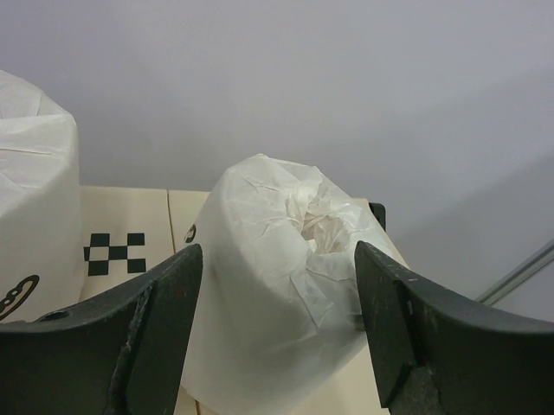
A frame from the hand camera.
| straight-line distance the surface at (171,374) to the surface at (111,28) | 32.8 centimetres |
| camera range to the surface at (171,374) | 10.8 centimetres |
| distance from the surface at (99,79) to the surface at (259,184) | 27.5 centimetres |
| how much farther the surface at (486,245) is than the surface at (259,184) | 54.9 centimetres |
